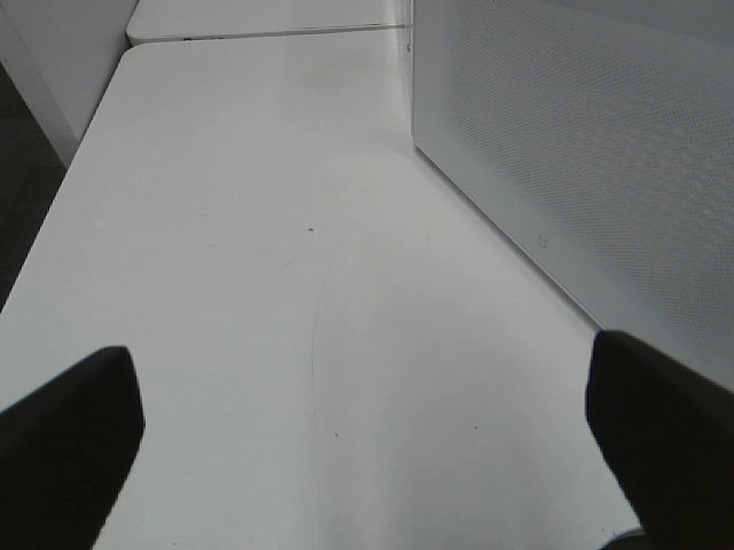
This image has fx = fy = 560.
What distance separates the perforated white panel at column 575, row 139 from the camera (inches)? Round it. 14
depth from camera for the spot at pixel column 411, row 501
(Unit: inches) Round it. 14
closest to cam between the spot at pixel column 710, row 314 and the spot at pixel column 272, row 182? spot at pixel column 710, row 314
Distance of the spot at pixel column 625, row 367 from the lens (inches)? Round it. 4
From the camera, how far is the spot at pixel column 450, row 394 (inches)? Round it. 15
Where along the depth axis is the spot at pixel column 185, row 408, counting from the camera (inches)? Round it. 15
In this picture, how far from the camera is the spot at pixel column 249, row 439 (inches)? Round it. 15
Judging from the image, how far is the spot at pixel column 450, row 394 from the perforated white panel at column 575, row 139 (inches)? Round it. 7
